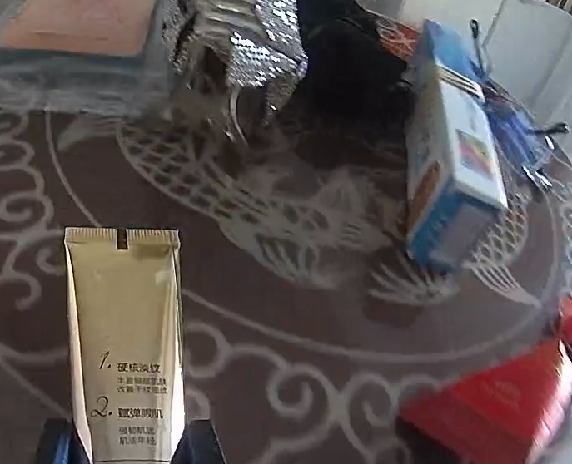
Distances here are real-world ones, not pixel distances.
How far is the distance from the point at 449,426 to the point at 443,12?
1.381ft

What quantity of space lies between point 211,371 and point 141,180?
7.5 cm

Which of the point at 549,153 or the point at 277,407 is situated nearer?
the point at 277,407

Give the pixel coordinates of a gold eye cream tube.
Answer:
[127, 329]

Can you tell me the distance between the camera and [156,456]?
0.096 m

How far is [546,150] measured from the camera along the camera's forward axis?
0.941 feet

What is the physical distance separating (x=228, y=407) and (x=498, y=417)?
7.9cm

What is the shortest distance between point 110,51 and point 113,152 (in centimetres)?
5.8

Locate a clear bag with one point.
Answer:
(86, 13)

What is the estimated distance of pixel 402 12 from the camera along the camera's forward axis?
1.297 ft

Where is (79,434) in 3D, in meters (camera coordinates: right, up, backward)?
(-0.042, -0.042, -0.094)

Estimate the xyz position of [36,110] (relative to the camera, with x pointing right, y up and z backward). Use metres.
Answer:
(-0.096, 0.052, -0.185)

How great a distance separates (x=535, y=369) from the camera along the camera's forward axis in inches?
5.76

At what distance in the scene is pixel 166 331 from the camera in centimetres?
10.9

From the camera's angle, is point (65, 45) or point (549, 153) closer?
point (65, 45)

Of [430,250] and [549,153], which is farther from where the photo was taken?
[549,153]

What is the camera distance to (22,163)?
164 mm

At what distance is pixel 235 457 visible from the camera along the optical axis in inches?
4.75

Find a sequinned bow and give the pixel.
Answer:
(244,30)

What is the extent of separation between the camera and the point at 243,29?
0.167 meters
